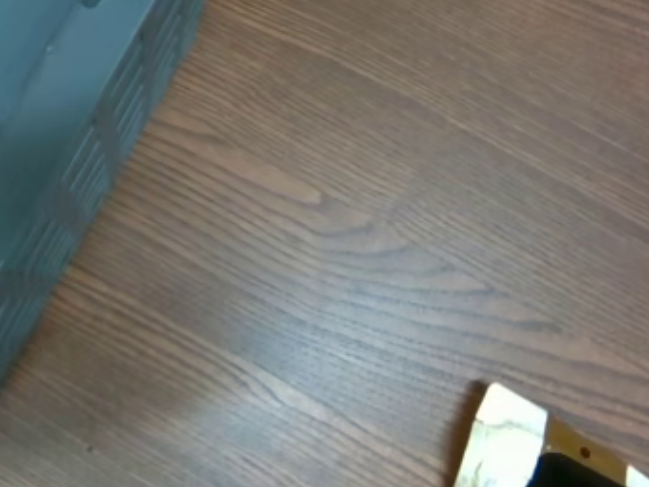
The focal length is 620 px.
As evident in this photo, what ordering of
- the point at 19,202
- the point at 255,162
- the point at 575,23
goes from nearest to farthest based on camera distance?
the point at 19,202 < the point at 255,162 < the point at 575,23

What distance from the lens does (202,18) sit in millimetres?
422

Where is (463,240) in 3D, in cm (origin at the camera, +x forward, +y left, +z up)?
(44.2, -9.2, 0.2)

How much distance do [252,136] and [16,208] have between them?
0.230m

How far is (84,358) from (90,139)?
19.0cm

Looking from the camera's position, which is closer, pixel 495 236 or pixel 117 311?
pixel 117 311

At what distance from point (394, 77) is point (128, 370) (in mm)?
270

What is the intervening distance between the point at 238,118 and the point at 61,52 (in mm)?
206

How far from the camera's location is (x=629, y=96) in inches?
19.00

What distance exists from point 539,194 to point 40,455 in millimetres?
378

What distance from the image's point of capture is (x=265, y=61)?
428 millimetres

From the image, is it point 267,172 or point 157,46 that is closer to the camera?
point 157,46

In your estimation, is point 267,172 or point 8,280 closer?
point 8,280

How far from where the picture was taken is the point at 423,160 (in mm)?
443

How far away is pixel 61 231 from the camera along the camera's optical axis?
0.923 ft

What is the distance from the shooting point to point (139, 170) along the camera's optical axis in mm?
400

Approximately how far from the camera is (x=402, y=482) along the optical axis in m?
0.414

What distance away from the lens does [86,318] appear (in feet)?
1.251

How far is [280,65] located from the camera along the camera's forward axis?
430 mm

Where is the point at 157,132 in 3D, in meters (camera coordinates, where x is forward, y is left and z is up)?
(0.406, 0.113, 0.075)

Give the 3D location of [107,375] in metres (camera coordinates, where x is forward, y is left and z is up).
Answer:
(0.380, 0.140, -0.085)

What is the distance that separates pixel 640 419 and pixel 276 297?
263 millimetres

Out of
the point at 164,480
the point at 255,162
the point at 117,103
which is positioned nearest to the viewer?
the point at 117,103
